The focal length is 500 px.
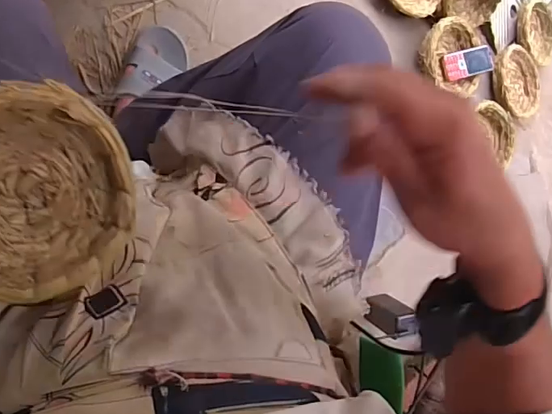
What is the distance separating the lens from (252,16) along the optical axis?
91.3 centimetres

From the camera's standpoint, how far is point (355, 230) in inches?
20.01

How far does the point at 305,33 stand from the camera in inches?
18.86

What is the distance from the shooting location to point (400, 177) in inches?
10.40

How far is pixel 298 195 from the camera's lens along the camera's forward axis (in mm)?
484

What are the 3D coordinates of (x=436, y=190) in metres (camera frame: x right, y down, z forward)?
(0.089, -0.006, 0.262)

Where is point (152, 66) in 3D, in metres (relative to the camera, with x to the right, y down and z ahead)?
(-0.200, -0.232, 0.778)

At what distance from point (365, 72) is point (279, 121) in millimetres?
223

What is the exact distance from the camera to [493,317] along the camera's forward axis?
318 mm

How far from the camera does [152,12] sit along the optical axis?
2.700 feet

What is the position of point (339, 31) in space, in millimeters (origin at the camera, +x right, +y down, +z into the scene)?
(70, -172, 478)

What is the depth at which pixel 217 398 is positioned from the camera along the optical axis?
0.296 meters

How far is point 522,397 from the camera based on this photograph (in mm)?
353
